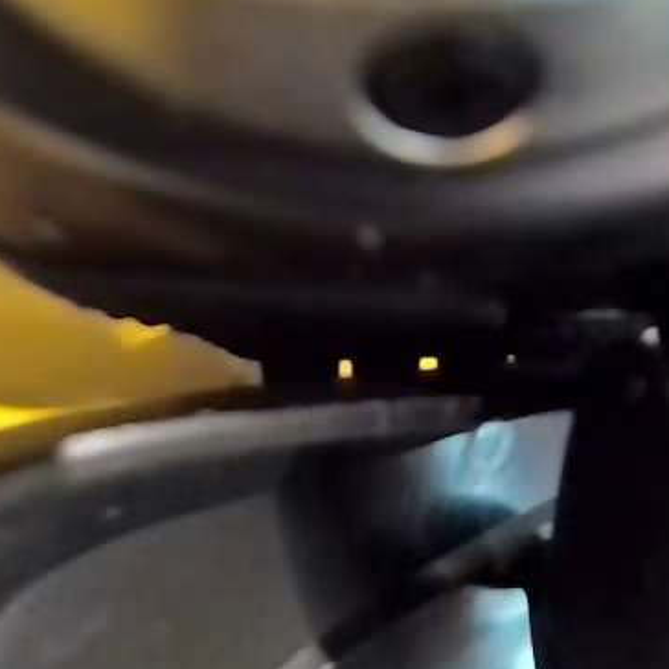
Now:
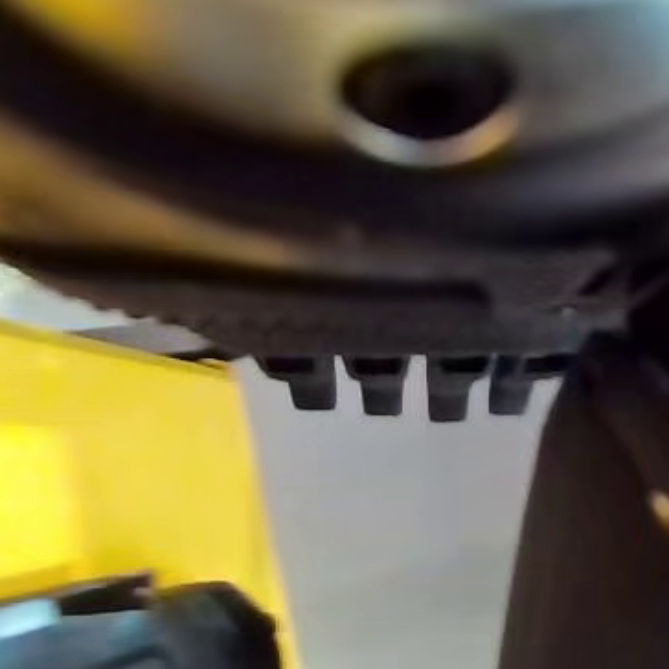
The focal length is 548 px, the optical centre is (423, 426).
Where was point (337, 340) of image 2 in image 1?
on the gripper
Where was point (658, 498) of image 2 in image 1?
moved
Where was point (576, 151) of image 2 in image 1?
moved
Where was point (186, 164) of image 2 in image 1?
moved
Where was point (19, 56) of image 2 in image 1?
on the gripper
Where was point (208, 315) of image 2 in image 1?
on the gripper
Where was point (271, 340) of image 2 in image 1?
on the gripper
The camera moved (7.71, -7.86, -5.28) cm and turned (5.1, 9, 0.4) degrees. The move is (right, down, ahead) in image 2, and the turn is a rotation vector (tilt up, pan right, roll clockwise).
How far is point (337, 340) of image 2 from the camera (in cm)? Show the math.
Match in image 1: it moves with the camera, so can't triangulate
Estimated depth ≈ 7.5 cm
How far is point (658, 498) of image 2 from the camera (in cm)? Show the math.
Match in image 1: it moved, so can't triangulate
Estimated depth ≈ 5.1 cm
